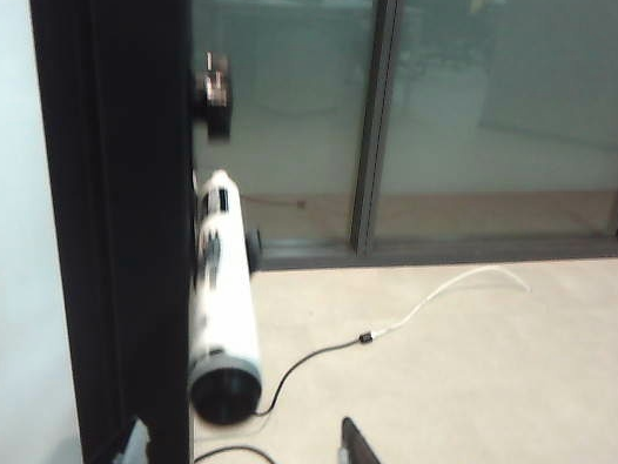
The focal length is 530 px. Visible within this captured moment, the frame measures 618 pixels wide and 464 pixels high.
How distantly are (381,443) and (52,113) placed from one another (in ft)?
3.94

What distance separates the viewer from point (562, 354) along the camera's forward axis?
1547 mm

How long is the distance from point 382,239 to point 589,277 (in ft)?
2.51

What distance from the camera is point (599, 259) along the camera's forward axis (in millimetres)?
2076

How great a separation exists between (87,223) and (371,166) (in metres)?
1.58

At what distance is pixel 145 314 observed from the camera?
0.492ft

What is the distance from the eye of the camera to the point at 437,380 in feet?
4.63

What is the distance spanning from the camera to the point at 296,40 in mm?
1496

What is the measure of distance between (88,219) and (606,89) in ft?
6.29

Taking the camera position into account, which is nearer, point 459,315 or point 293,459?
point 293,459

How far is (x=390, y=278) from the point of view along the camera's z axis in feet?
6.10

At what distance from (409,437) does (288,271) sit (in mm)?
759

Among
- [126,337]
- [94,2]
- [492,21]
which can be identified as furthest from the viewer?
[492,21]

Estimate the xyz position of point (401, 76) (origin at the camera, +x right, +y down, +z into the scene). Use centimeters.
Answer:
(27.5, -46.2, 159.0)

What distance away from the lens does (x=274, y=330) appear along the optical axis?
1551mm

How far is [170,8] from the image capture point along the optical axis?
0.11 metres

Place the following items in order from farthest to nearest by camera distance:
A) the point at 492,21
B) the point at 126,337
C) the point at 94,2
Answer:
1. the point at 492,21
2. the point at 126,337
3. the point at 94,2

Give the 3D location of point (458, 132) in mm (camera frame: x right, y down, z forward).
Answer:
(476, -318, 1709)

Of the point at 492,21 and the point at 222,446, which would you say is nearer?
the point at 222,446

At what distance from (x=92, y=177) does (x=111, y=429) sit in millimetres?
88

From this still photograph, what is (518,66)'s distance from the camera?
1.63 metres

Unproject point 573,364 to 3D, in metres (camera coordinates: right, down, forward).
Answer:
(0.726, 0.364, 1.505)

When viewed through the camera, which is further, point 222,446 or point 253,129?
point 253,129
